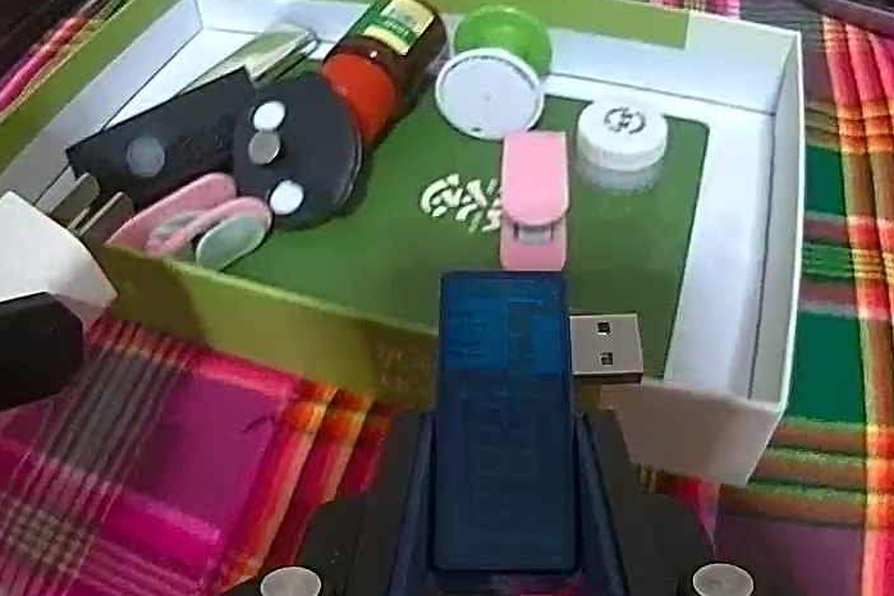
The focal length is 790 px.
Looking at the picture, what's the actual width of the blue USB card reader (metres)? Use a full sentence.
The physical width of the blue USB card reader comes out to 0.021 meters.

